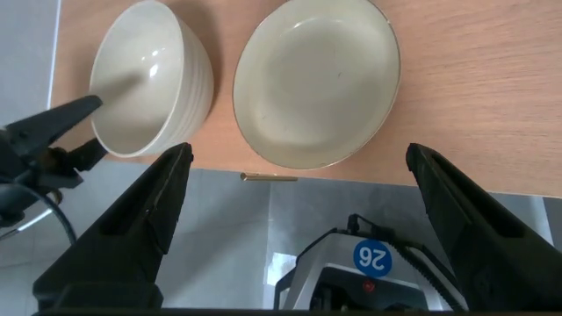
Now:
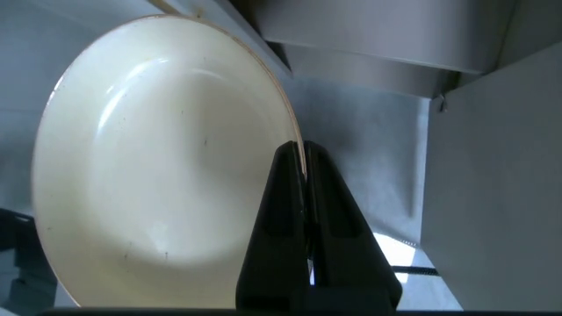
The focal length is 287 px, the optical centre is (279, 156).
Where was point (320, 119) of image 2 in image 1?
[412, 201]
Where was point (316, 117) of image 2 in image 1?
[408, 199]
